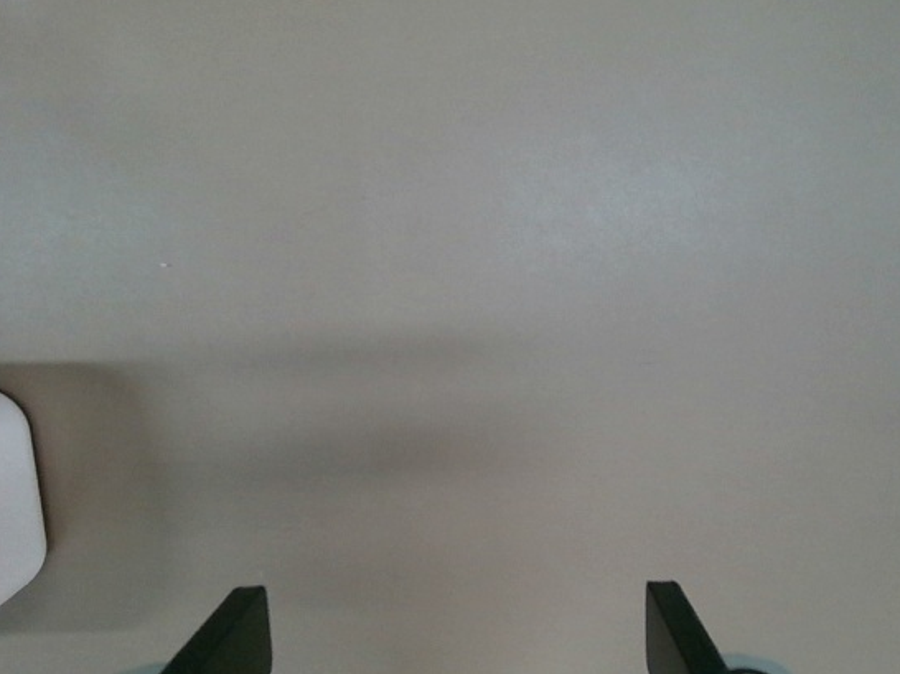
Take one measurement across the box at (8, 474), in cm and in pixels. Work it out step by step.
Physical size ≈ 17.4 cm
Edge pixels: (8, 396), (8, 600)
Apparent size = 600 − 396 = 204 px
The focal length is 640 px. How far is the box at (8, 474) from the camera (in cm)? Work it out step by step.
Depth = focal length × physical size ÷ apparent size = 640 × 17.4 ÷ 204 = 54.6 cm
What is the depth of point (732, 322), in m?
0.551
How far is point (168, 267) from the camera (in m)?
0.551
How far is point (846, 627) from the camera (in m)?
0.596
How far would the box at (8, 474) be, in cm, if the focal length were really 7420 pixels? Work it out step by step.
Depth = focal length × physical size ÷ apparent size = 7420 × 17.4 ÷ 204 = 632.9 cm
